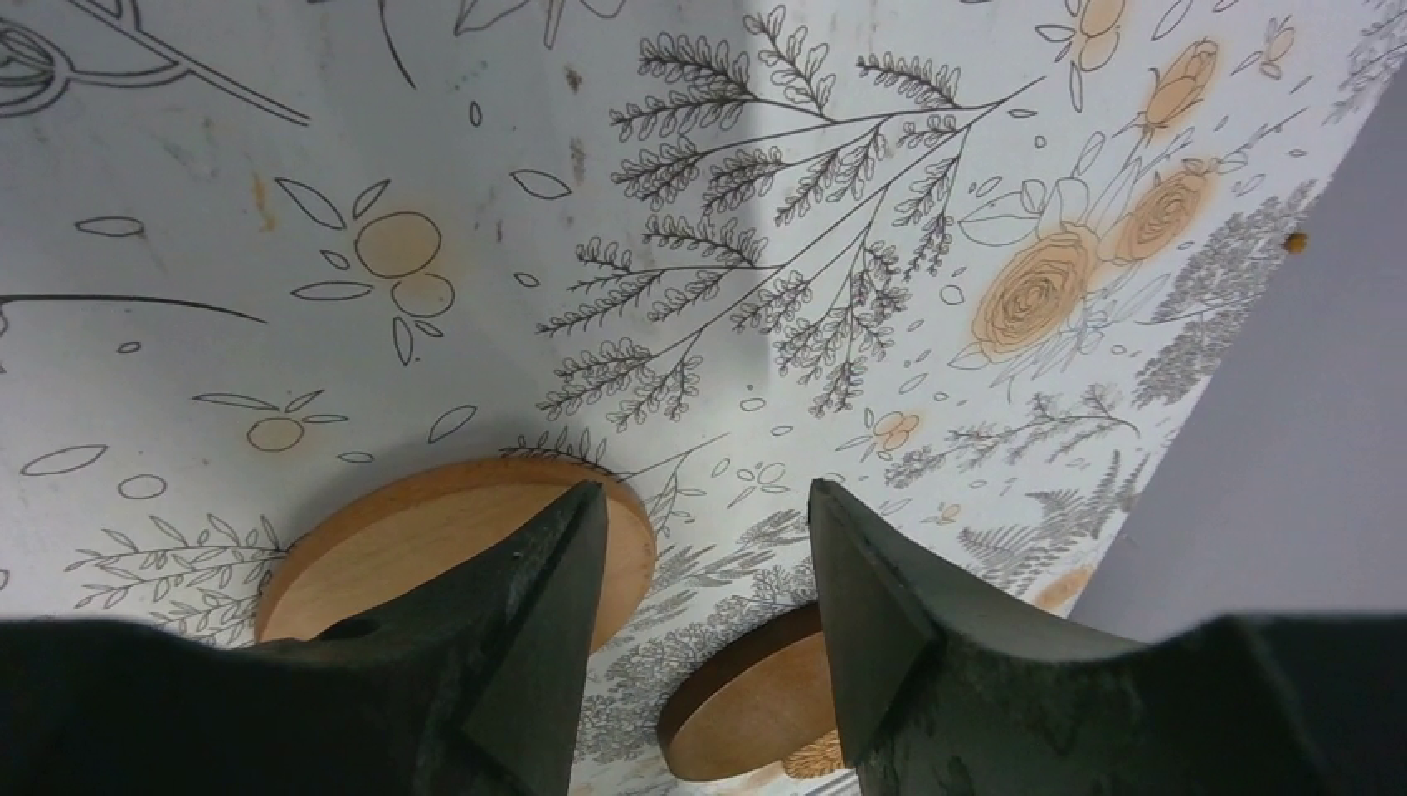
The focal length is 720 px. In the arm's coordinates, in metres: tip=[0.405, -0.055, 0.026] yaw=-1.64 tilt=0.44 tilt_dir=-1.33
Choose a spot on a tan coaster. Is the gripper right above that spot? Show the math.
Tan coaster: pixel (417, 526)
Going straight down, the gripper lands at: (667, 426)
Gap right in the picture ≈ -0.056 m
Gap up in the picture ≈ 0.000 m
Picture right, in the arm's axes = (cos(yaw), sin(yaw)) = (cos(-1.64), sin(-1.64)) = (-0.069, -0.998)
Picture up, in the arm's axes = (-sin(yaw), cos(yaw)) = (0.998, -0.069)
Move = gap right · picture right + gap up · picture up = -0.056 · (-0.069, -0.998) + 0.000 · (0.998, -0.069) = (0.004, 0.056) m
New position = tip + move = (0.405, -0.055) + (0.004, 0.056) = (0.409, 0.001) m
Distance to move = √(0.004² + 0.056²) = 0.056 m
Lined up (within 0.02 m)? 0.056 ≥ 0.02, so no
